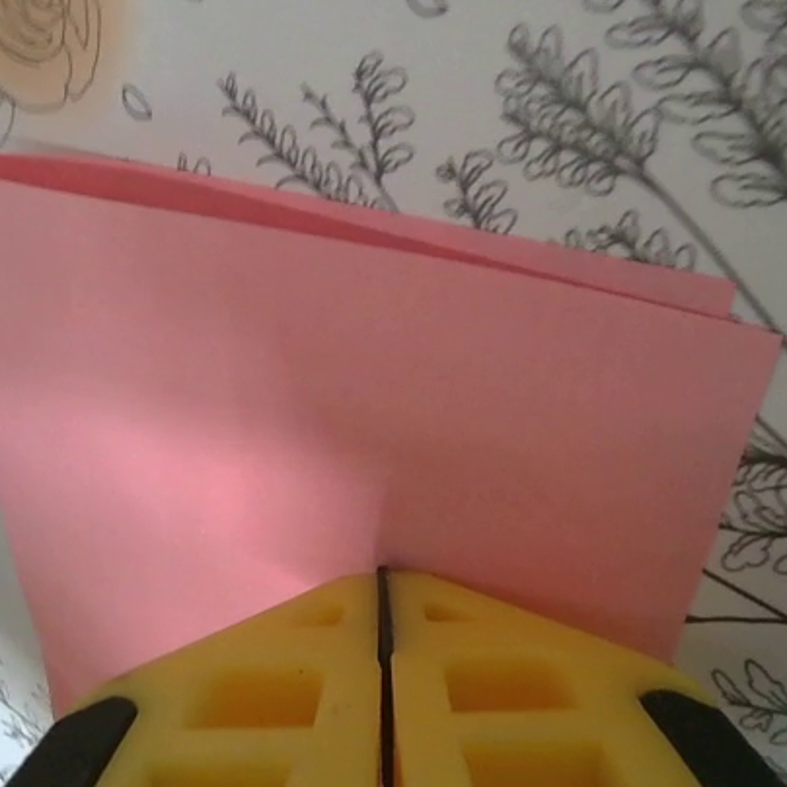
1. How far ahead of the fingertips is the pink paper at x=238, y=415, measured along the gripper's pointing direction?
9mm
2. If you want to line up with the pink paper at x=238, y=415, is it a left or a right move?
left
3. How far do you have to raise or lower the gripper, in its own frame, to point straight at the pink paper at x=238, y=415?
up: 23mm
